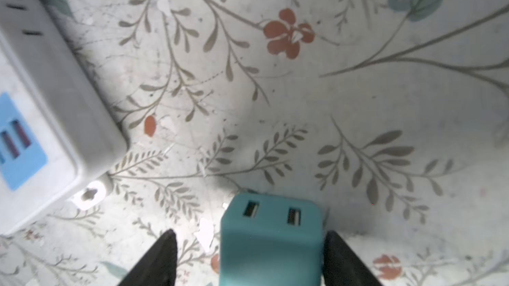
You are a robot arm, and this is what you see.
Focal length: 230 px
Which way does the teal plug slide in the picture if it's pulled toward the power strip, left or right? -> left
In a left-right mirrored copy of the photo, which side of the power strip is the teal plug on, right or left? -> left
